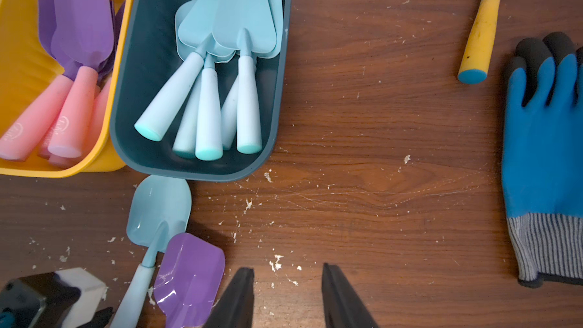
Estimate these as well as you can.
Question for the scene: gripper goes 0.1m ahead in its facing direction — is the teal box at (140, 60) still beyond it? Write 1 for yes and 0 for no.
1
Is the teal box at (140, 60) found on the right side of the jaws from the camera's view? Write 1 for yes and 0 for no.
0
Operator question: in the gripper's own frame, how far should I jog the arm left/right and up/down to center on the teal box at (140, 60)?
left: 0.151m; up: 0.068m
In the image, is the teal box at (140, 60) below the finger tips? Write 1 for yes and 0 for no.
0
